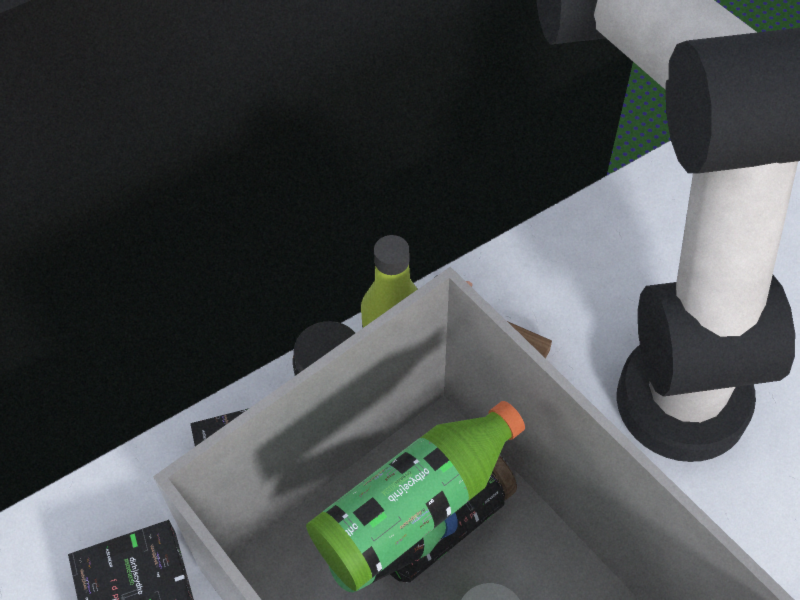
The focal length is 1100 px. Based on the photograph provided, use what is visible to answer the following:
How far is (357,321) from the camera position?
1.168 meters

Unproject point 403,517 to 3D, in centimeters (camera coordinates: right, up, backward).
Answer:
(0.3, -16.5, -83.3)

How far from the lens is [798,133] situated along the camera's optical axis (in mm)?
797

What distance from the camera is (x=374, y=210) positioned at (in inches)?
56.56

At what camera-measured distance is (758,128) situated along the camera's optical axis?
78.9 cm

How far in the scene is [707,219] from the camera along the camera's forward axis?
87.9 cm

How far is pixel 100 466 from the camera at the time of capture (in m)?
1.083

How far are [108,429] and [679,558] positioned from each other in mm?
842

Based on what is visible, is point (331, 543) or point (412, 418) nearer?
point (331, 543)

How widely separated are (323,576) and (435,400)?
8.22 inches

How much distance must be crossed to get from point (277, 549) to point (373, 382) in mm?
193

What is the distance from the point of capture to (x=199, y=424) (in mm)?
1071

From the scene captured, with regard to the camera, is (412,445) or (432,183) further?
(432,183)

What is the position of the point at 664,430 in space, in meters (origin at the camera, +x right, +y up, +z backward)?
(0.254, -0.125, -1.058)

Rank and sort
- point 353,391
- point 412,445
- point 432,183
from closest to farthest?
point 412,445 → point 353,391 → point 432,183

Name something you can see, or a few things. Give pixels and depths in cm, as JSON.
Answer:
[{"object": "bottle", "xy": [411, 494], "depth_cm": 83.8}]

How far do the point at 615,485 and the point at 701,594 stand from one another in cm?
10.9

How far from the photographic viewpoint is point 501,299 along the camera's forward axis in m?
1.180
